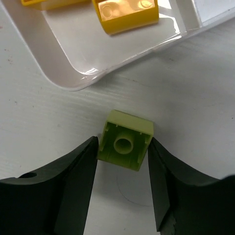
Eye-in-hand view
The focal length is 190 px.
Input: How far left/right must the TCP travel to sit in line with the lime green brick near 125,146?
Output: 0.3 centimetres to the right
Input: I'd like the distance from the camera to the lime green brick near 125,146.
Output: About 13.7 centimetres
Input: Relative to where the hand is now, is the white tray near 67,78 left or right?
Output: Left
